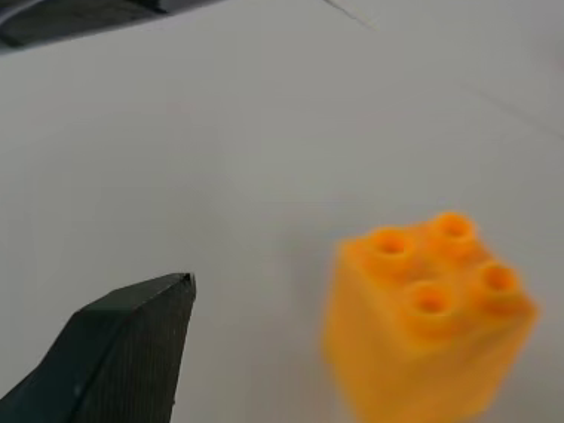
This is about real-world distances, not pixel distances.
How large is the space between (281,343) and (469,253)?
5.2 centimetres

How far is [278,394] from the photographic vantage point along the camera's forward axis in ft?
0.450

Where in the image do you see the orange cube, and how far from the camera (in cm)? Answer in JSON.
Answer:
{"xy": [426, 322], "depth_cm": 11.5}

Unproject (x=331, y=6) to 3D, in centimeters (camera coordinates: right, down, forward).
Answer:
(2.8, -11.1, 32.4)

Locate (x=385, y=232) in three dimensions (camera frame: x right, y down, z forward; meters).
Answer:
(0.024, 0.005, 0.133)

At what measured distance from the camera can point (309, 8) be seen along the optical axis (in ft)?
1.051

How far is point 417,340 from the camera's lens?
0.116 m

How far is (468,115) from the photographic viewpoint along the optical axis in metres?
0.247

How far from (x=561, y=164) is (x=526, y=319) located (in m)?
0.128

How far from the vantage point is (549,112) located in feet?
0.835

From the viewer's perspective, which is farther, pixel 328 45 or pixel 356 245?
pixel 328 45

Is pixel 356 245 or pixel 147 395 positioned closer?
pixel 147 395

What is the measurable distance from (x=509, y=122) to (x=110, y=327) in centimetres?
21.4

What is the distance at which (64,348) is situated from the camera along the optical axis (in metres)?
0.070

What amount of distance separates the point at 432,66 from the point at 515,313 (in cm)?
18.8

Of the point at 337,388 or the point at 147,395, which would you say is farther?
the point at 337,388

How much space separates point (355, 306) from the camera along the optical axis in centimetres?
13.1

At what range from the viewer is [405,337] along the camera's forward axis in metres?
0.117
